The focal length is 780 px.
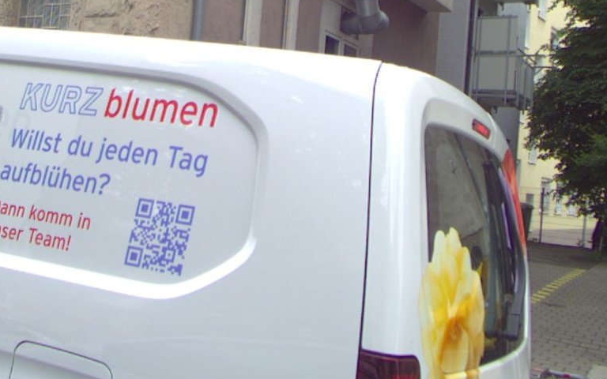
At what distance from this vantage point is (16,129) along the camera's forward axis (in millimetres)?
1987

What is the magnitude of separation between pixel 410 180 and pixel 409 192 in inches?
2.3

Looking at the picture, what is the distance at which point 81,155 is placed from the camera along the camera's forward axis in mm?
1892

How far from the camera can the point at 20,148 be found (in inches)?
76.4

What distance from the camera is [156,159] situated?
179 centimetres

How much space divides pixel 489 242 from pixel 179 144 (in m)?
0.83

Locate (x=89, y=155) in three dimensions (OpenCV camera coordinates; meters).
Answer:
(-0.53, -0.08, 1.89)

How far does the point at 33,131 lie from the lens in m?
1.95

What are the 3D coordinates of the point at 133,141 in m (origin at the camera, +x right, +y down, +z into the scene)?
(-0.39, -0.11, 1.75)

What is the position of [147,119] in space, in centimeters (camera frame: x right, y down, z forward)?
(-35, -15, 172)

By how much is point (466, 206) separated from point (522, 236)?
45 cm

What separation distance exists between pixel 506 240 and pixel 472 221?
0.31 meters

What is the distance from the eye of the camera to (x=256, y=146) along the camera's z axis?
1.50m

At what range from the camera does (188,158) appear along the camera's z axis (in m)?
1.60

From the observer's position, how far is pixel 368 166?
144cm

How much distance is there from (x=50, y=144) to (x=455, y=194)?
0.98 m

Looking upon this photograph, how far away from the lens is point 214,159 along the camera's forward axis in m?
1.57

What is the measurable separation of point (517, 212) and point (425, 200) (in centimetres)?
72
